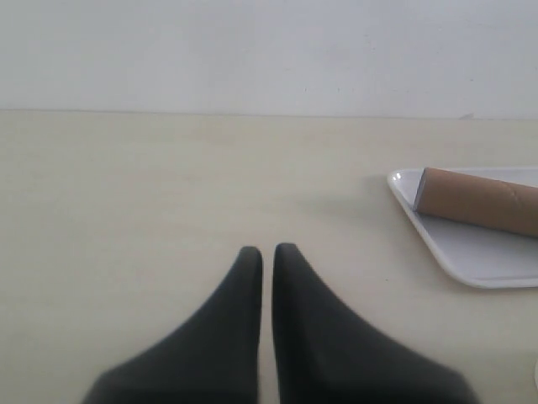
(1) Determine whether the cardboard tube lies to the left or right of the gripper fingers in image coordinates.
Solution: Right
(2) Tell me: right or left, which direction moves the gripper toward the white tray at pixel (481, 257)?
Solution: Right
